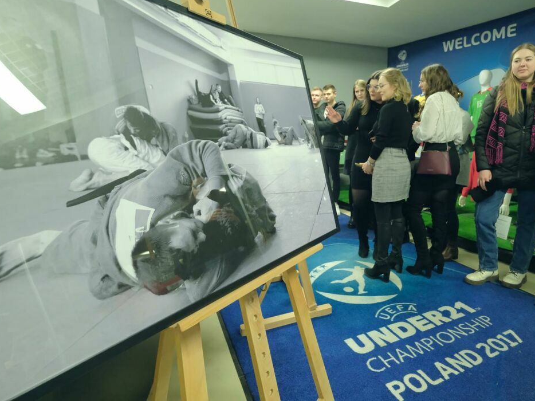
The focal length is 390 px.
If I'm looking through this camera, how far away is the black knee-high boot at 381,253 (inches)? 112.1
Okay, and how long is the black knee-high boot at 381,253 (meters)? 0.406
